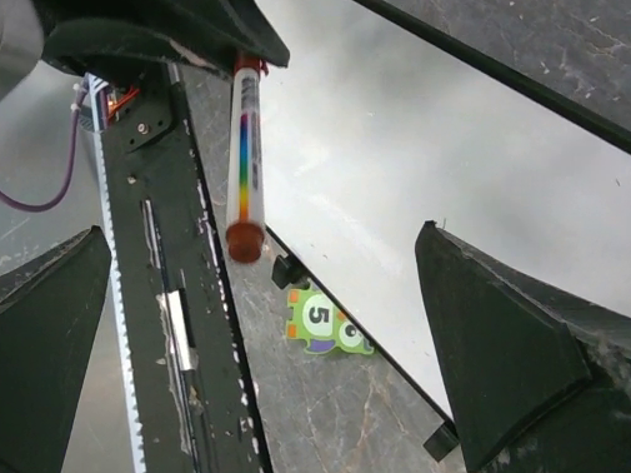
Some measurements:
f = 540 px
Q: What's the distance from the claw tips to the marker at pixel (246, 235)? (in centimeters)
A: Around 0.9 centimeters
